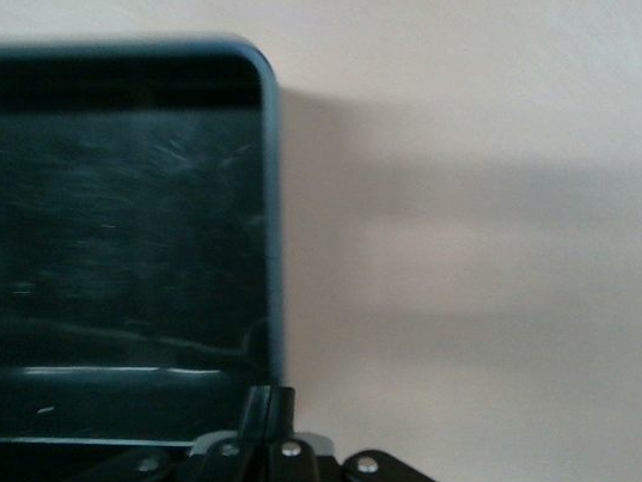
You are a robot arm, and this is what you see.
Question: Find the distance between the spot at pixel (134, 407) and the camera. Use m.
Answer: 0.265 meters

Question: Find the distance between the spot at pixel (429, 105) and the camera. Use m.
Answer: 0.230 meters

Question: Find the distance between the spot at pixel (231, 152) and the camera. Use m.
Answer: 0.232 meters

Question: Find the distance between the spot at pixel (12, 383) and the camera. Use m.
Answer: 0.270 meters

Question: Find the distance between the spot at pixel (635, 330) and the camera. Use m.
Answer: 0.264 meters

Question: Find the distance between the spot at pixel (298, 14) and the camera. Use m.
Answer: 0.218 meters

